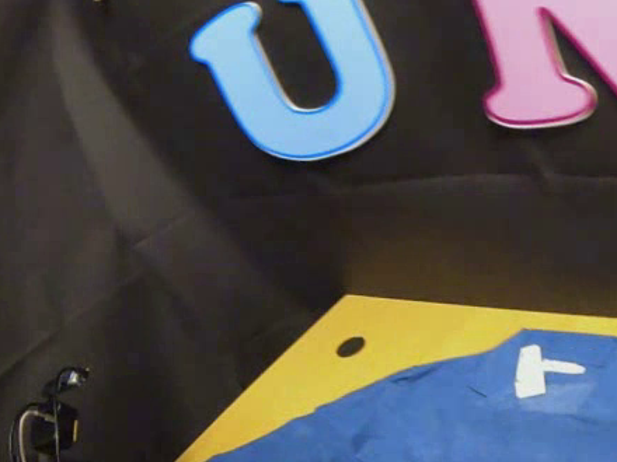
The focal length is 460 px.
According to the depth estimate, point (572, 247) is 0.472 m from the camera.
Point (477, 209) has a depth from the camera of 0.539 m.
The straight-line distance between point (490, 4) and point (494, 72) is 0.084 m.
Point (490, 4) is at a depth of 0.360 m.
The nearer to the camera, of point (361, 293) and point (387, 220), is point (387, 220).
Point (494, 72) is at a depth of 0.407 m.
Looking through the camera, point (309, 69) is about 0.563 m away.
